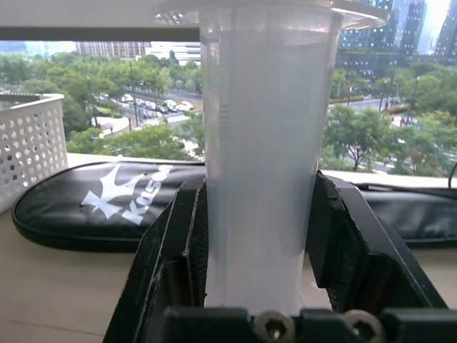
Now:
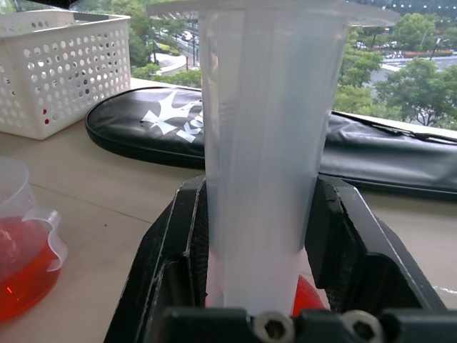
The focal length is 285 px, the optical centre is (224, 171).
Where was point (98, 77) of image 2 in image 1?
[29, 160]
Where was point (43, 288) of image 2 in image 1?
out of view
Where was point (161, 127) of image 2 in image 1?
[104, 210]
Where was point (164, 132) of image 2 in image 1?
[108, 215]
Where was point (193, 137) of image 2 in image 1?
[141, 218]
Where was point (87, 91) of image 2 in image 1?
[15, 177]
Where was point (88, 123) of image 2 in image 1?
[15, 215]
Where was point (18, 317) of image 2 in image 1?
out of view
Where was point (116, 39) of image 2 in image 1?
[49, 119]
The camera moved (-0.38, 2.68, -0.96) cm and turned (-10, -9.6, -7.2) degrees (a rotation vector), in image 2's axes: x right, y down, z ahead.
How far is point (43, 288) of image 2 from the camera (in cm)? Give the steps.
In image 1: out of view, so can't triangulate
Estimated depth ≈ 17.9 cm
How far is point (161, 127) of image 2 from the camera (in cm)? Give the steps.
In image 1: (104, 210)
Lens distortion: small
With the camera's turn undone = (104, 210) rotated by (10, 9.6, 7.2) degrees = (157, 148)
Parallax in y = 148 - 127 = 21 px
Pixels from centre = 148 - 171 = -23 px
Depth = (focal length * move down - pixels from centre * move ahead) / parallax = (285 * 2.68 - (-23) * (-0.96)) / 21 = (763.8 - 22.08) / 21 = 741.72 / 21 = 35.3 cm
